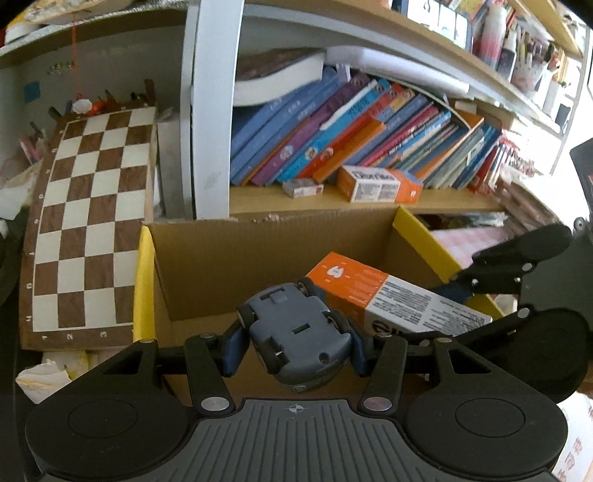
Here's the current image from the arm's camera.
Give the 3D coordinates of the grey toy car relative to the camera origin, in millimeters, with the axis convention x right, y down, z forward.
Answer:
(2, 36, 113)
